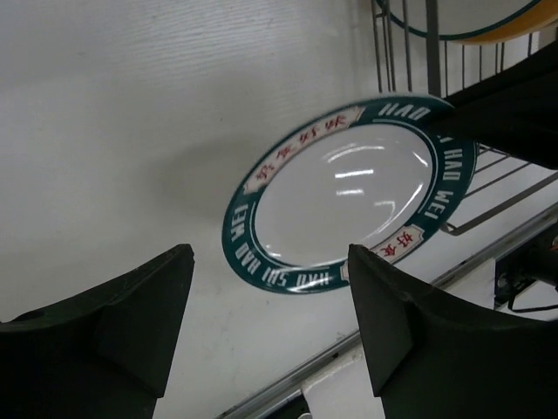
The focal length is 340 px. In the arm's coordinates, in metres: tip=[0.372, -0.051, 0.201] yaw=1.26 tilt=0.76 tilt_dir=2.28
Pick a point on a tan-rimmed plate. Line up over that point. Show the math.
Tan-rimmed plate: at (471, 19)
Going straight down, the gripper lands at: (227, 220)
Error right in the image ≈ 0.230 m
Error up in the image ≈ 0.139 m
Image right, in the arm's axes = (cos(yaw), sin(yaw)) = (cos(1.26), sin(1.26)) = (0.306, 0.952)
Image up, in the arm's axes = (-sin(yaw), cos(yaw)) = (-0.952, 0.306)
Move = error right × image right + error up × image up = 0.230 × (0.306, 0.952) + 0.139 × (-0.952, 0.306) = (-0.062, 0.261) m
Goal = tip + move = (0.372, -0.051) + (-0.062, 0.261) = (0.310, 0.210) m
Distance to move = √((-0.062)² + 0.261²) = 0.268 m
Lined up before moving (within 0.02 m)? 0.268 ≥ 0.02, so no
